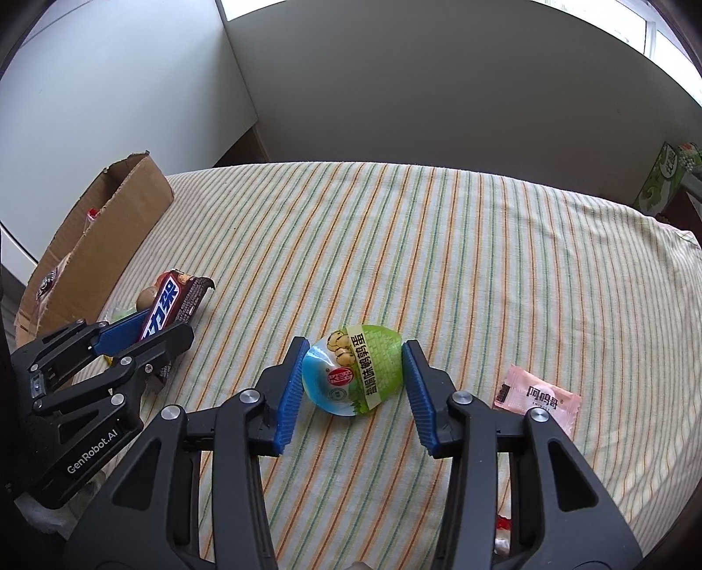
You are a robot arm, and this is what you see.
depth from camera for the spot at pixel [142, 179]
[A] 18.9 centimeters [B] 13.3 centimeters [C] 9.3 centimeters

[A] 18.9 centimeters

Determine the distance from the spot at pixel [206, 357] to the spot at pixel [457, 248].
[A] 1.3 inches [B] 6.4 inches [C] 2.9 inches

[B] 6.4 inches

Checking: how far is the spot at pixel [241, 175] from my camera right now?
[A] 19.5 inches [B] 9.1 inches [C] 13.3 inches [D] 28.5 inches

[B] 9.1 inches

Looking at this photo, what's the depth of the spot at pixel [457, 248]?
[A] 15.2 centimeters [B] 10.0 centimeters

[A] 15.2 centimeters

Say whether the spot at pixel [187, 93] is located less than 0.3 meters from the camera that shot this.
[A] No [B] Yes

[A] No

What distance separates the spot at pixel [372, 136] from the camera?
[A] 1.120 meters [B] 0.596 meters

[B] 0.596 meters

